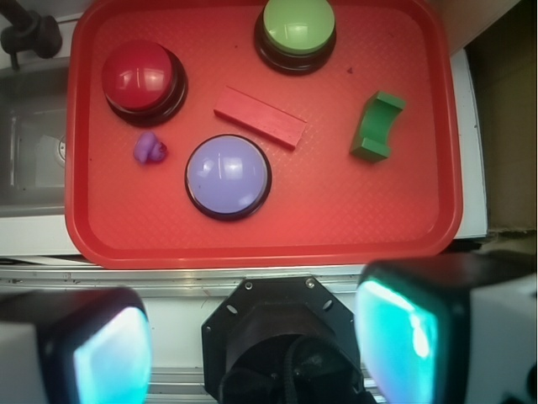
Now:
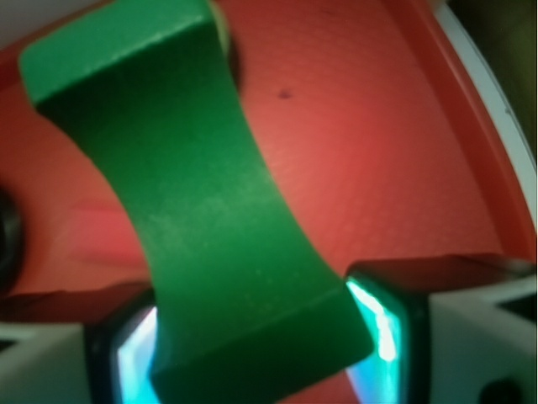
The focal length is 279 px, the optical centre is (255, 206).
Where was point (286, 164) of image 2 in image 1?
[338, 107]
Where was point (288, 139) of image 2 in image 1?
[344, 95]
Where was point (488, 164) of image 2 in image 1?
[446, 146]
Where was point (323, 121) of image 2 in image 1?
[365, 92]
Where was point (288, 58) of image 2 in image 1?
[359, 52]
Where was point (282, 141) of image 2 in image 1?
[340, 95]
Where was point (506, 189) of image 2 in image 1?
[451, 162]
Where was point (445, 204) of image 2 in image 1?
[414, 159]
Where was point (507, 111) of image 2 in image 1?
[475, 126]
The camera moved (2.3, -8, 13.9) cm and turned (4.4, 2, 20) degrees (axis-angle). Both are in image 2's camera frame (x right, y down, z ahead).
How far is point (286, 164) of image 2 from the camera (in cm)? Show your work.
Match in image 1: (338, 107)
Lens distortion: small
With the camera's turn undone = (338, 107) rotated by (-4.4, -2, -20) degrees = (292, 111)
Parallax in y = 111 − 164 = -53 px
Pixels from centre = 111 − 206 = -95 px
Depth = (focal length × move down − pixels from centre × move ahead) ÷ parallax = (279 × (-8) − (-95) × 13.9) ÷ (-53) = (-2232 − (-1320.5)) ÷ (-53) = -911.5 ÷ (-53) = 17.2 cm
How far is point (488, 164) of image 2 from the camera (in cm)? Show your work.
Match in image 1: (446, 146)
Lens distortion: too large to triangulate
Estimated depth ≈ 15.6 cm
